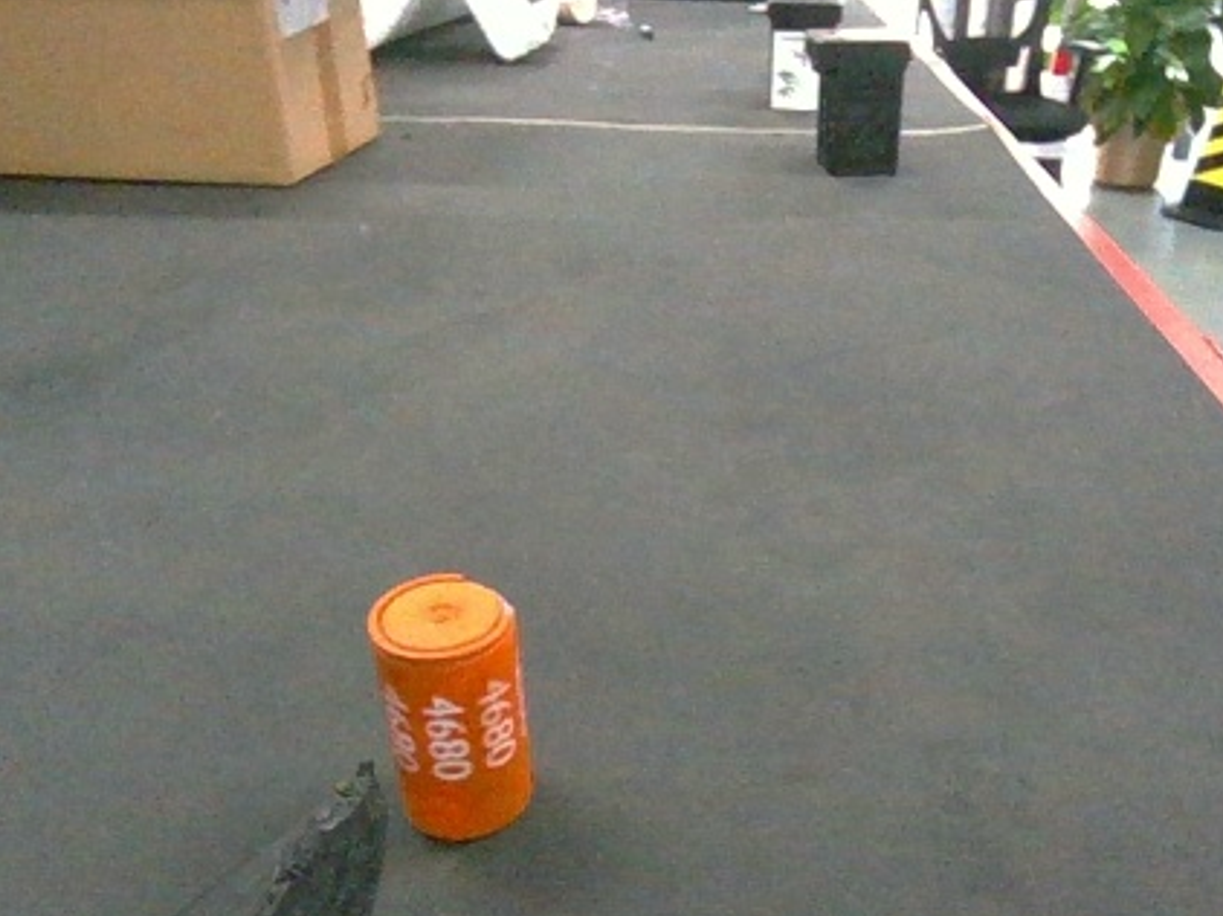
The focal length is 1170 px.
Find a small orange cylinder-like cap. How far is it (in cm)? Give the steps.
Location: (441, 633)
Edge pixels: (432, 575), (483, 836)
Size in the image = √((483 - 432)² + (836 - 575)²) = 266 px
Physical size ≈ 9.0 cm
Depth = focal length × physical size / size in the image = 1170 × 9.0 / 266 = 39.6 cm
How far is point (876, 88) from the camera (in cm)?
119.5
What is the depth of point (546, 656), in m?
0.488
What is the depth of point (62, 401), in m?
0.710
